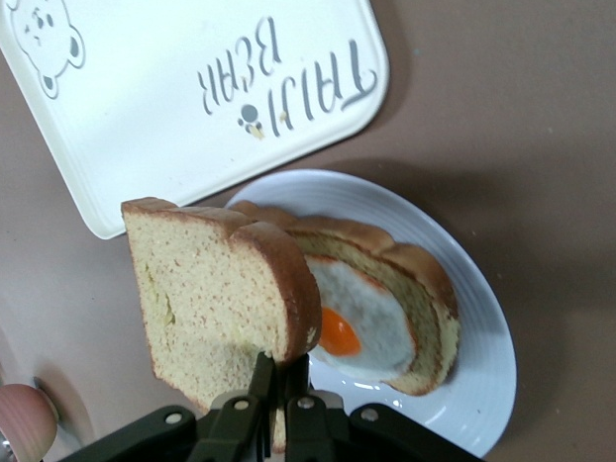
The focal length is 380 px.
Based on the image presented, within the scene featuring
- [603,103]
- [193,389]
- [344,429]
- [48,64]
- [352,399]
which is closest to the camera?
[344,429]

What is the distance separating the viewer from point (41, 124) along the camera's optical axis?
41.9cm

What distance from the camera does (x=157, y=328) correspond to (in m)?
0.215

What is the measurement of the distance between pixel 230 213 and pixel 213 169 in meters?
0.142

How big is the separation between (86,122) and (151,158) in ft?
0.321

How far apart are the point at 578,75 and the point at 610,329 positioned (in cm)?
12.3

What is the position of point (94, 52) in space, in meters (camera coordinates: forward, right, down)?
(0.335, -0.187, -0.157)

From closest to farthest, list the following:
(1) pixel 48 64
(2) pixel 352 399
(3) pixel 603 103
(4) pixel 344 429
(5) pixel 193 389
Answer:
(4) pixel 344 429
(3) pixel 603 103
(5) pixel 193 389
(2) pixel 352 399
(1) pixel 48 64

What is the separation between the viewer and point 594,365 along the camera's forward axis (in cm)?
19.7

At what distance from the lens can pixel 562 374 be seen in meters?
0.207

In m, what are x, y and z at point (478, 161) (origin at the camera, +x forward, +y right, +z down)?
(0.195, 0.088, -0.036)

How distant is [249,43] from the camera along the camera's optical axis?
0.245 meters

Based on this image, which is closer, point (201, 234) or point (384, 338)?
point (201, 234)

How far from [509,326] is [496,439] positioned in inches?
2.38

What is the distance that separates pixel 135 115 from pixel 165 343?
214 mm

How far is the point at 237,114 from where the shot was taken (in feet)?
0.884

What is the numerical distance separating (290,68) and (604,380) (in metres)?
0.245

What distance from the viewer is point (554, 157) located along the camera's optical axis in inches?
6.96

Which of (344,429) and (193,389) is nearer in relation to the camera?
(344,429)

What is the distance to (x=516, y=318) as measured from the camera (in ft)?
0.693

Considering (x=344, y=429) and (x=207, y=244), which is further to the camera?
(x=207, y=244)

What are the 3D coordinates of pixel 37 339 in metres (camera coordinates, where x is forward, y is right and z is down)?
(0.716, -0.511, 0.205)

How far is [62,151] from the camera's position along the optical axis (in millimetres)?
421
